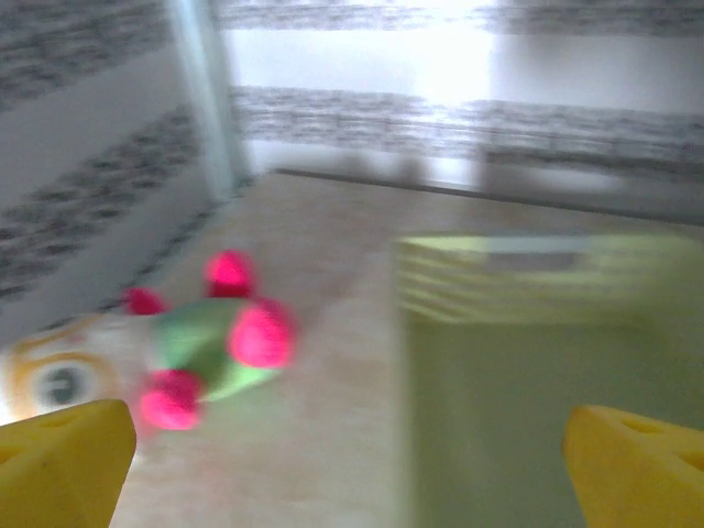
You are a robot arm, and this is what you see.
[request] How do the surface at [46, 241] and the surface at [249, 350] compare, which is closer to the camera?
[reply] The surface at [249, 350], by the look of it.
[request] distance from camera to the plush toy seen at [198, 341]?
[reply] 10.7 in from the camera.
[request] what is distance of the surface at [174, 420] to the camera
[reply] The camera is 9.5 in from the surface at [174, 420].
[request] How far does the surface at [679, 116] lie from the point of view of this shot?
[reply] Its depth is about 15.8 in.
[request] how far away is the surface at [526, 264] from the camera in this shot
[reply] I'd say 12.4 in.
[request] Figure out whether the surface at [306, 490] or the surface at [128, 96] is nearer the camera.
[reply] The surface at [306, 490] is closest.
